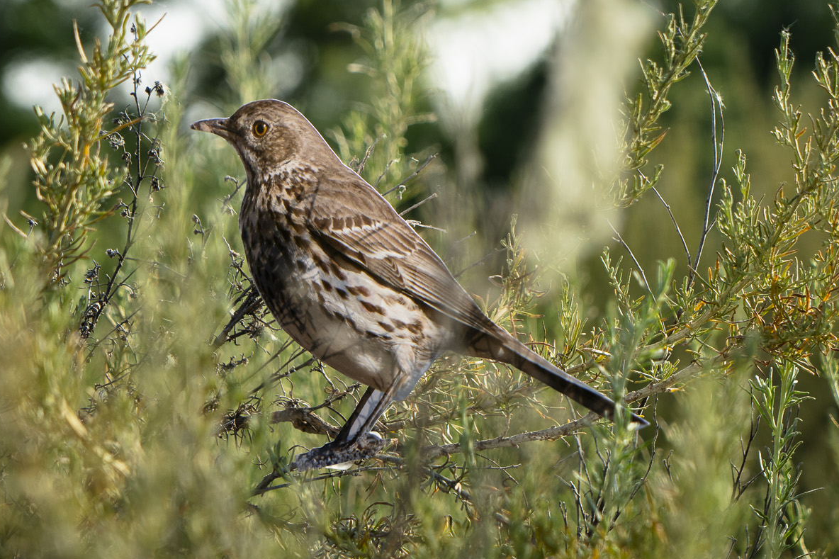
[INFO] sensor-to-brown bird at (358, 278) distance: 50.2 centimetres.
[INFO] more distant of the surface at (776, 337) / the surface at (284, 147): The surface at (284, 147).
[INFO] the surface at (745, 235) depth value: 39.5 centimetres.
